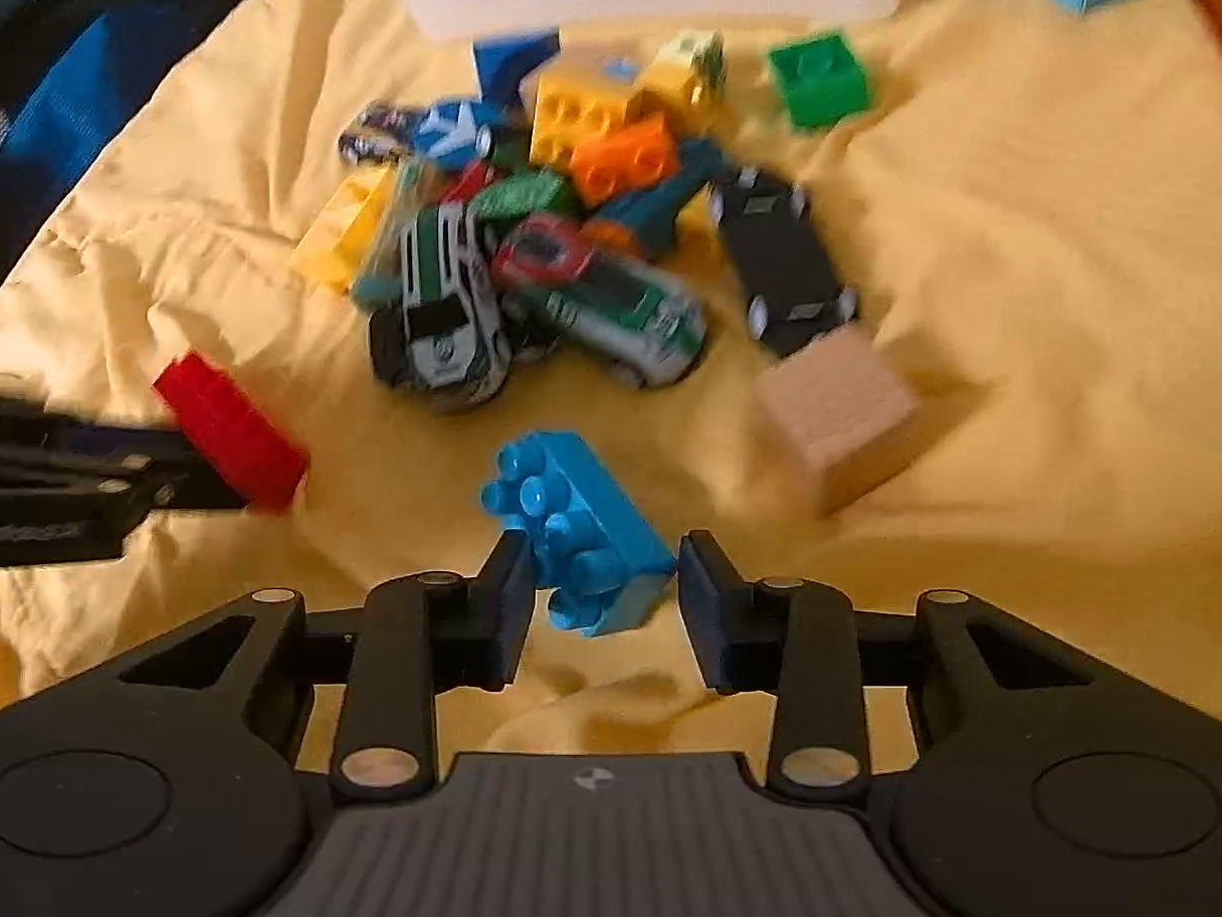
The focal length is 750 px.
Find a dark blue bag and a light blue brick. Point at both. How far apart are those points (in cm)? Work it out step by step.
Dark blue bag: at (32, 50), depth ≈ 52.6 cm
Light blue brick: at (580, 533), depth ≈ 13.9 cm
Difference in the image plane ≈ 66.9 cm
Depth difference = 52.6 − 13.9 = 38.7 cm
Straight-line distance = √(difference in the image plane² + depth difference²) = √(66.9² + 38.7²) = 77.3 cm
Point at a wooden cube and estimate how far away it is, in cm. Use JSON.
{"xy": [841, 417], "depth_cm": 16.3}
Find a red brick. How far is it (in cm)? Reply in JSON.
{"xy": [233, 427], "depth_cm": 21.0}
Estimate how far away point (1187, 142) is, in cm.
19.5
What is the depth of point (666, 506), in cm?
19.1
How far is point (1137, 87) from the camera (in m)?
0.217
